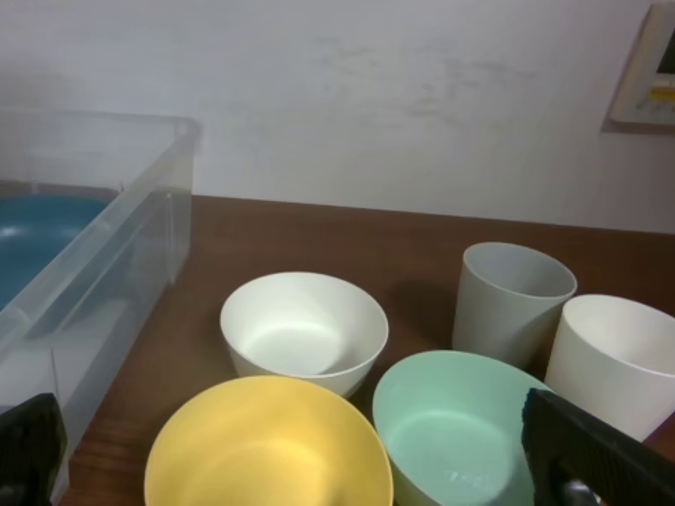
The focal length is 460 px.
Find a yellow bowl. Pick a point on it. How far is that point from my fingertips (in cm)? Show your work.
Where the fingertips would meet: pixel (281, 418), depth ≈ 9.5 cm
Yellow bowl: pixel (266, 443), depth ≈ 27.9 cm
Forward = object depth - fingertip depth = 27.9 - 9.5 = 18.4 cm
Right of the fingertips ≈ -1.0 cm
Down from the fingertips ≈ 8.3 cm
Straight-line distance = sqrt(forward^2 + right^2 + down^2) = sqrt(18.4^2 + (-1.0)^2 + 8.3^2) = 20.2 cm
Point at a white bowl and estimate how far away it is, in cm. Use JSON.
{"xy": [304, 322], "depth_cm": 38.1}
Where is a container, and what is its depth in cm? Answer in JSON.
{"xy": [82, 141], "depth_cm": 45.4}
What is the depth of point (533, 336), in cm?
31.4
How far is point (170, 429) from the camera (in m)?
0.239
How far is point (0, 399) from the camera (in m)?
0.180
